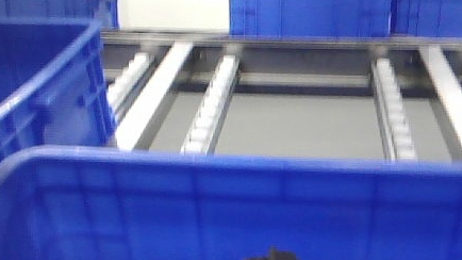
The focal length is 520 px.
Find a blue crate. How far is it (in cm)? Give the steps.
Location: (267, 9)
Edges: (230, 8), (390, 8)
Apparent size = 390 - 230 = 160 px
Actual size ≈ 42.1 cm
Depth = focal length · actual size / apparent size = 520 · 42.1 / 160 = 136.8 cm
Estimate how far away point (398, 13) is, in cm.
170.1
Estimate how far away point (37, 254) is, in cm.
43.4
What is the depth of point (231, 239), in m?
0.434
